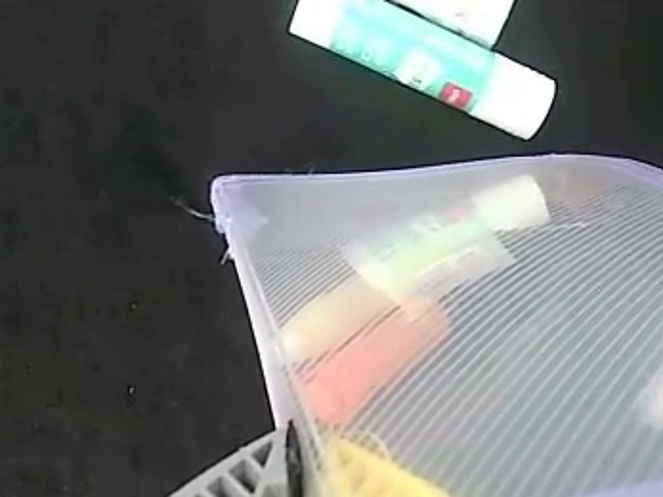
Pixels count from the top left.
Input: Tell me the distance between the camera and point (526, 31).
[A] 143 millimeters
[B] 290 millimeters
Output: [B]
Input: Estimate the camera's range to the teal-and-white glue stick at (421, 54).
[A] 292 millimeters
[B] 421 millimeters
Output: [A]
Input: Need depth of point (209, 144) from the camera.
[A] 278 millimeters
[B] 1893 millimeters
[C] 998 millimeters
[D] 526 millimeters
Output: [A]
